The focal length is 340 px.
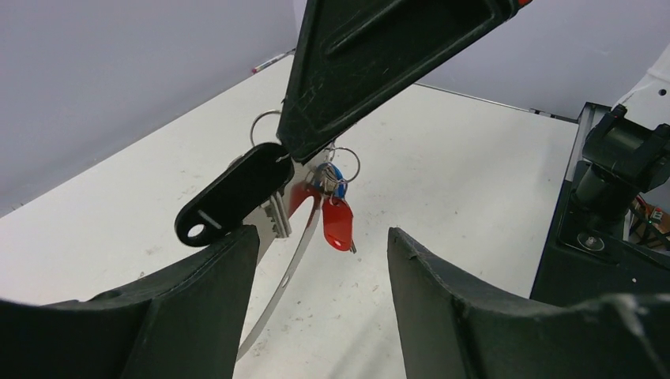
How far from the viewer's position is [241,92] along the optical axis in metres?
0.784

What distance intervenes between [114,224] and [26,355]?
54.4cm

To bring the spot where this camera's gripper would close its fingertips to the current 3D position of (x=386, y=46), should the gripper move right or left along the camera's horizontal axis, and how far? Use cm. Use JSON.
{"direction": "right", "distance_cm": 2.3}

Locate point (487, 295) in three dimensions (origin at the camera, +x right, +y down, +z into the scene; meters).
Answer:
(0.035, 0.023, 0.076)

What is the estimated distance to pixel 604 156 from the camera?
1.319 feet

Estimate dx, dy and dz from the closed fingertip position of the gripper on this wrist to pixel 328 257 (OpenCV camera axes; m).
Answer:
(-0.001, 0.066, 0.296)

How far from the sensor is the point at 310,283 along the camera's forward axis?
0.419 meters

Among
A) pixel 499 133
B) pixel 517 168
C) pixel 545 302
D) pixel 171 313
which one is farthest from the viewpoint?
pixel 499 133

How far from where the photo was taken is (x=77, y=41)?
1.813 feet

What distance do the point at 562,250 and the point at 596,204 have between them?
3.32 inches

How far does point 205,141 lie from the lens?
2.123ft

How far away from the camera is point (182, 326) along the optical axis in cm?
7.8

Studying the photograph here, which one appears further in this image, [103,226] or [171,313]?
[103,226]

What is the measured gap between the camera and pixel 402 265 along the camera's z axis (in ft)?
0.376

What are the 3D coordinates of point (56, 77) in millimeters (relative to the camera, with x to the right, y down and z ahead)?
(-449, -188, 548)

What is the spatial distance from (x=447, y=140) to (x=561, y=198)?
20.4cm

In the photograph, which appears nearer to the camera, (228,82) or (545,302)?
(545,302)

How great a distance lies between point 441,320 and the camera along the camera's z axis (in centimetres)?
7.3

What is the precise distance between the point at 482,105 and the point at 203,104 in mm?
594

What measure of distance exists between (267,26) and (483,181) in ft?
2.188

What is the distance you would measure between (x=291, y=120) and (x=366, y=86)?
2.7 cm

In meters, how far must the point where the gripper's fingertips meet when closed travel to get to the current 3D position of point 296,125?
0.054

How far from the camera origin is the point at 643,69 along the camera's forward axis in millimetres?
595

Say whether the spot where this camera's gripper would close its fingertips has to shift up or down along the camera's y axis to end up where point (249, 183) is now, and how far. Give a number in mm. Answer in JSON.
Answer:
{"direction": "up", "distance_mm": 21}

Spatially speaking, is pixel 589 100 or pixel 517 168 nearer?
pixel 517 168

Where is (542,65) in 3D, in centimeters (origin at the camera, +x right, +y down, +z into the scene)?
(41.8, -25.7, 67.5)

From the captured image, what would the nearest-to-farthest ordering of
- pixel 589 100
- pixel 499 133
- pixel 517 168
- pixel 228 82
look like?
1. pixel 517 168
2. pixel 499 133
3. pixel 589 100
4. pixel 228 82
